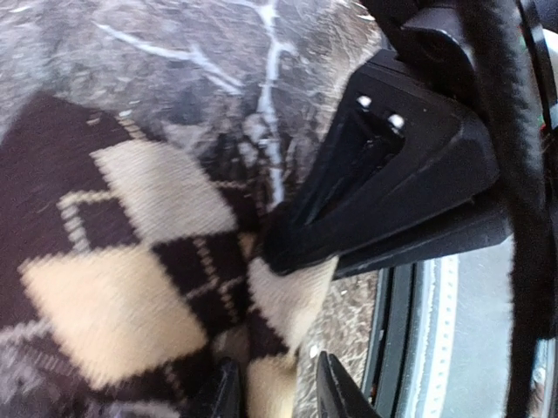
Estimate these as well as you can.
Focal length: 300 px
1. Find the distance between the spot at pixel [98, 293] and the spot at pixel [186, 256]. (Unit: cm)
roughly 2.8 centimeters
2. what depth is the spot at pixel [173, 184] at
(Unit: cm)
I'd estimate 8.7 centimeters.
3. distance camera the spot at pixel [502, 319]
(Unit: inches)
It's about 13.5 inches away.
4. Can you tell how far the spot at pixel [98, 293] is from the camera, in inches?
Approximately 2.4 inches.
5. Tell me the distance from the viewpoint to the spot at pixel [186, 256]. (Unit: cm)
Approximately 8.2 centimeters.
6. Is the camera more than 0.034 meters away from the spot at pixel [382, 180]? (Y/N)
Y
